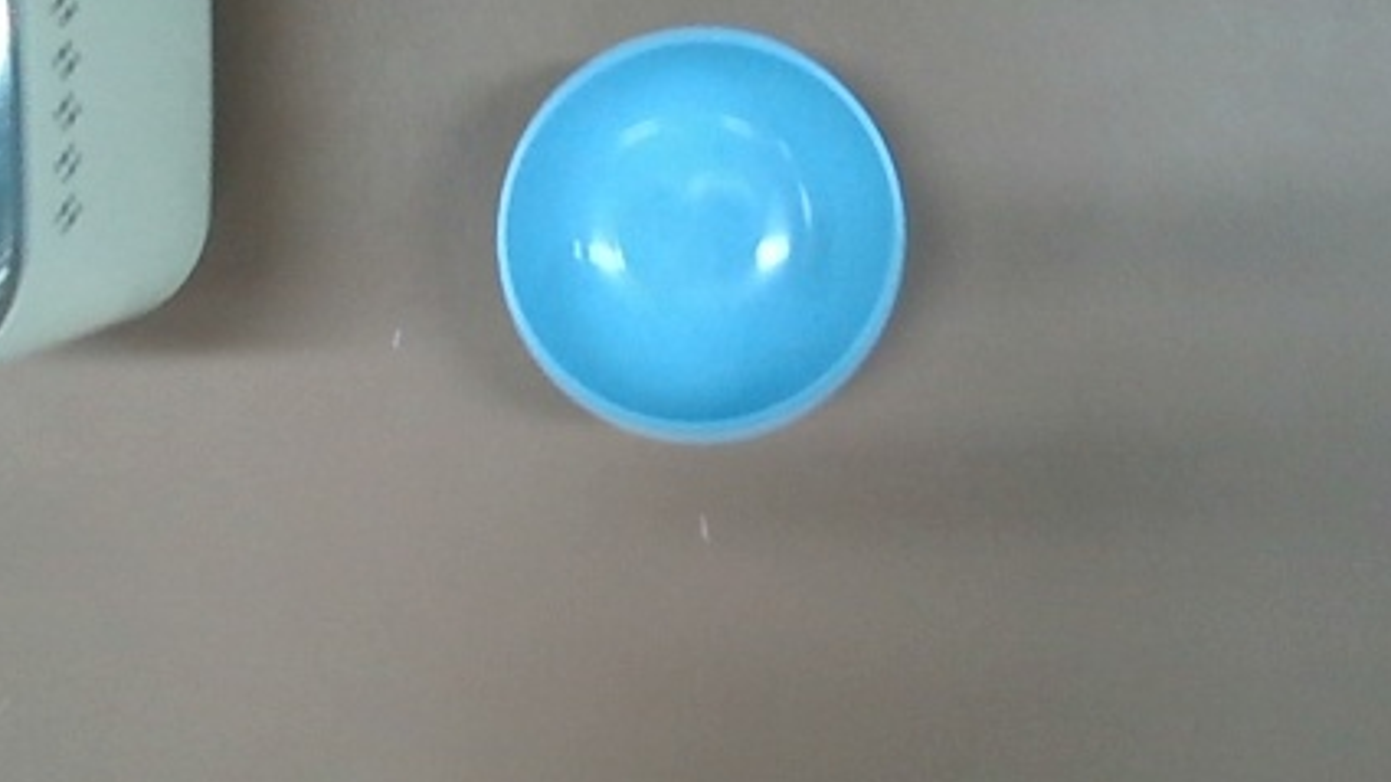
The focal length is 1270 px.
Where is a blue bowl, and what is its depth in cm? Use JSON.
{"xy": [702, 201], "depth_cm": 45.2}
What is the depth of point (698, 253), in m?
0.455
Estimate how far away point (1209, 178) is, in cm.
46.7
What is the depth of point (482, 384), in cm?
49.0
